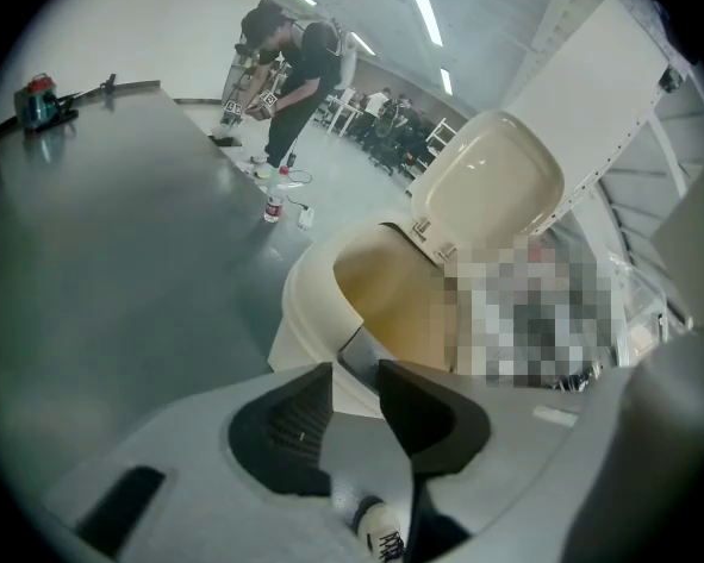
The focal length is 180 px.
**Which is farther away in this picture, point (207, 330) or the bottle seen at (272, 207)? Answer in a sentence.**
Comparing how far point (207, 330) and the bottle seen at (272, 207) are from the camera, the farther is the bottle seen at (272, 207).

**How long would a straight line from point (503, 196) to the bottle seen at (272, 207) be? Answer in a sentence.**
A string stretched from point (503, 196) to the bottle seen at (272, 207) would measure 26.3 in.

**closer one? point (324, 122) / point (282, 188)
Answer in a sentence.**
Out of point (324, 122) and point (282, 188), closest to the camera is point (282, 188).

